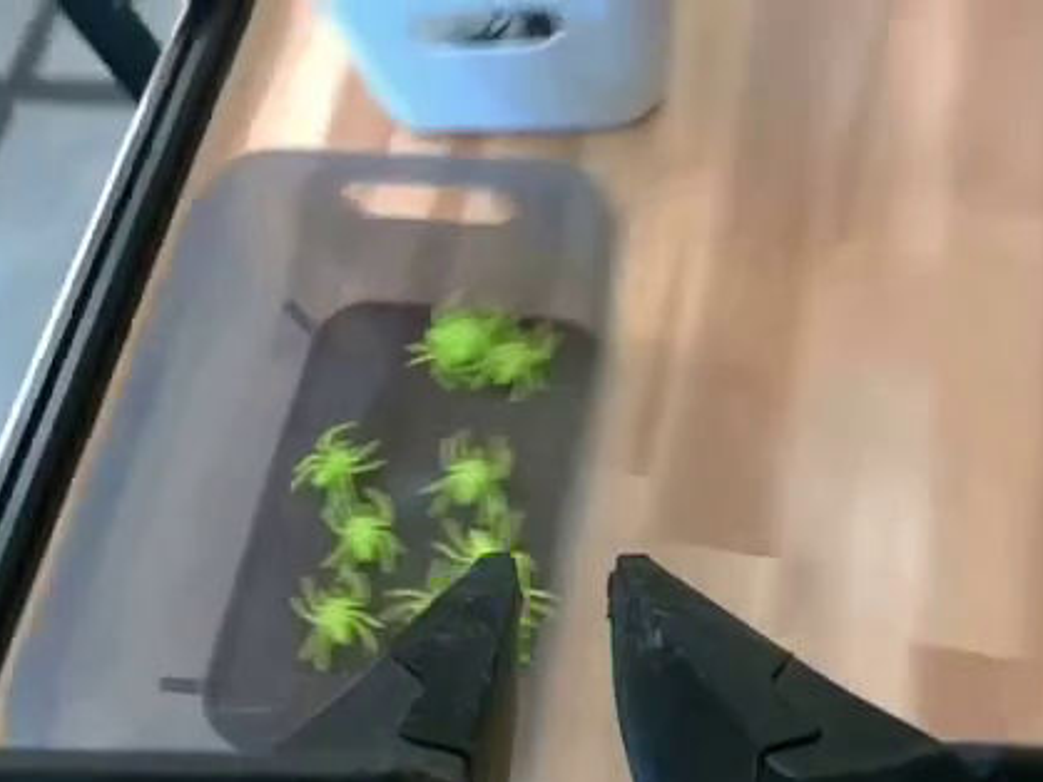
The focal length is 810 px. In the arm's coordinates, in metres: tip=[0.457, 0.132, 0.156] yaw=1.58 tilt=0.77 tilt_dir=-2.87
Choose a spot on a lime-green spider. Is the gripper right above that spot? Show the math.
Lime-green spider: at (359, 521)
Going straight down, the gripper lands at: (657, 705)
Gap right in the picture ≈ -0.102 m
Gap up in the picture ≈ 0.066 m
Picture right, in the arm's axes = (cos(yaw), sin(yaw)) = (cos(1.58), sin(1.58)) = (-0.009, 1.000)
Picture up, in the arm's axes = (-sin(yaw), cos(yaw)) = (-1.000, -0.009)
Move = gap right · picture right + gap up · picture up = -0.102 · (-0.009, 1.000) + 0.066 · (-1.000, -0.009) = (-0.065, -0.103) m
New position = tip + move = (0.457, 0.132) + (-0.065, -0.103) = (0.392, 0.029) m
Length of the move = √((-0.065)² + (-0.103)²) = 0.122 m
Lined up (within 0.02 m)? 0.122 ≥ 0.02, so no
